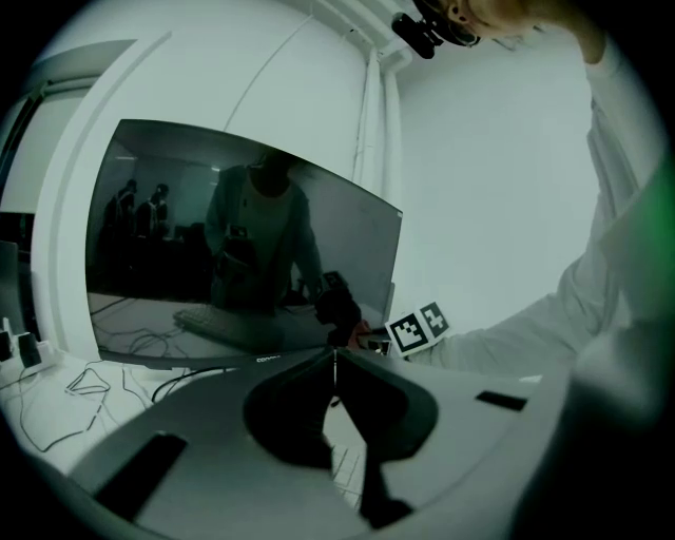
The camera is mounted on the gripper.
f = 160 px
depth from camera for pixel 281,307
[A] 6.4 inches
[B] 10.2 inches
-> [B] 10.2 inches
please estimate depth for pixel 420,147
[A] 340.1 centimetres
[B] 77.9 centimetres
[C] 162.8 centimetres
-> [B] 77.9 centimetres
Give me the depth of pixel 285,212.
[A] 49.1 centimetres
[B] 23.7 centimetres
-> [B] 23.7 centimetres
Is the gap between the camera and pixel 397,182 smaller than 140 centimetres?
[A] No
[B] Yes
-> [B] Yes
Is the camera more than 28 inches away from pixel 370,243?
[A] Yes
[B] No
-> [B] No
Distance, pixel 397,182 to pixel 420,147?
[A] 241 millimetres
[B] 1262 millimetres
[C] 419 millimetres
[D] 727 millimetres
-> [C] 419 millimetres
